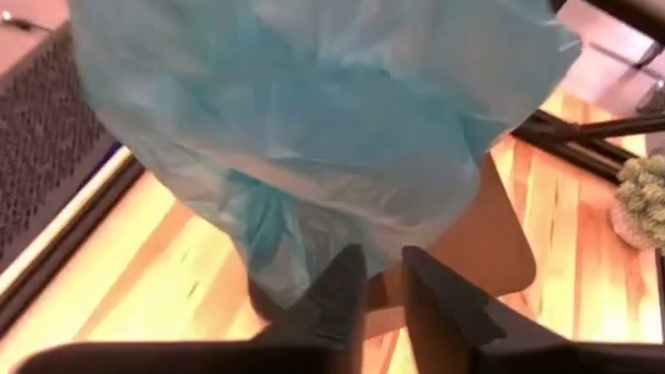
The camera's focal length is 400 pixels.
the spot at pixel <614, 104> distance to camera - 207.9 cm.
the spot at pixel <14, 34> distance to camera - 152.5 cm.
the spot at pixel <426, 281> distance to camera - 8.0 cm.
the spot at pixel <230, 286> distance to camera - 44.9 cm.
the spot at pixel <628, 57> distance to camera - 232.5 cm.
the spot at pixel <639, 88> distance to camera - 221.7 cm.
